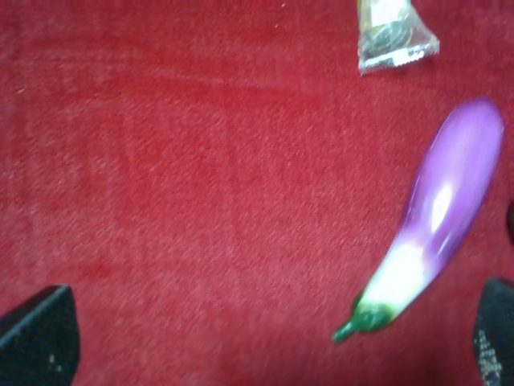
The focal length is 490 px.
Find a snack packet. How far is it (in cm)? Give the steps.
Position in the image: (395, 38)
Edges: (360, 37), (436, 36)
Span in the image = √((436 − 360)² + (37 − 36)²) = 76 px
Actual span ≈ 5.3 cm
Depth = focal length × actual span ÷ span in the image = 490 × 5.3 ÷ 76 = 34.2 cm
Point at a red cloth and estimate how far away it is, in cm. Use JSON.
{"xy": [207, 172], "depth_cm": 35.3}
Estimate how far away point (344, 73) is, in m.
0.375
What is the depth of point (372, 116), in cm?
37.5
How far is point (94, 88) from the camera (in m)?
0.347
